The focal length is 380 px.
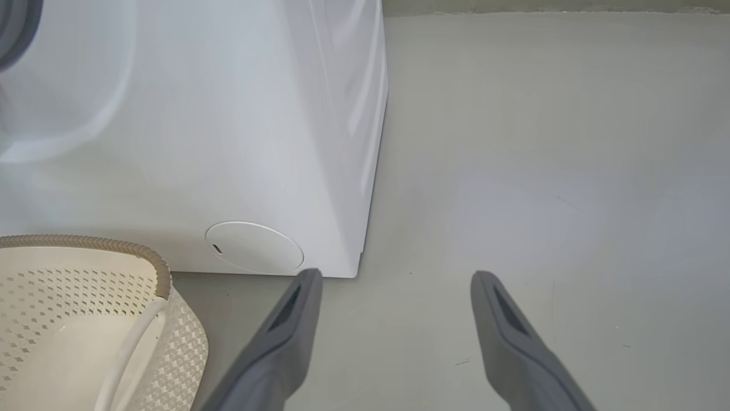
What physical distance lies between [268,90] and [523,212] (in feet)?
1.26

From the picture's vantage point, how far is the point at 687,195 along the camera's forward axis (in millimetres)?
483

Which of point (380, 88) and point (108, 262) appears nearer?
point (108, 262)

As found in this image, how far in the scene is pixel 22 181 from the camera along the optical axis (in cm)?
37.3

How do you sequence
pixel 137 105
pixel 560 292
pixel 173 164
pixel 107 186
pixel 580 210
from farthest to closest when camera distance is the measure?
pixel 580 210 → pixel 560 292 → pixel 107 186 → pixel 173 164 → pixel 137 105

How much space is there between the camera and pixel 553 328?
1.303 feet

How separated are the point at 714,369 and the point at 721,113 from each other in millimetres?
456

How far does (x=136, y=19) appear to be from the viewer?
0.23m

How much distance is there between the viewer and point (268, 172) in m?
0.32

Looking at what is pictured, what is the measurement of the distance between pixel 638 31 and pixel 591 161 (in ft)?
1.42

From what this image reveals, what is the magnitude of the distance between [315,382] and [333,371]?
0.073ft

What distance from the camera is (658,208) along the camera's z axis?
477 mm

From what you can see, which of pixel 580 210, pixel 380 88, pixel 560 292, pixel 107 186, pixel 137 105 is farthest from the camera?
pixel 380 88

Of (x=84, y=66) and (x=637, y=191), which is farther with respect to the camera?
(x=637, y=191)

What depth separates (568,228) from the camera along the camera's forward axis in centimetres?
47.7

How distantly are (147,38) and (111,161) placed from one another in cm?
14.2

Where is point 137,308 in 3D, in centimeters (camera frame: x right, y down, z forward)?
(-27.4, 12.4, 45.9)

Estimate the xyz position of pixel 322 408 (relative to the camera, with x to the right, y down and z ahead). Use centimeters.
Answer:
(-4.3, 20.8, 37.9)

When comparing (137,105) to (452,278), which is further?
(452,278)

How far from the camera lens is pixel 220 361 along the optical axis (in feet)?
1.40

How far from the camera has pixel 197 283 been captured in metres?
0.50

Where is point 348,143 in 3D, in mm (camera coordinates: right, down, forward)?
(-16, -62, 384)

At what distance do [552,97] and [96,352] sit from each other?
2.571ft
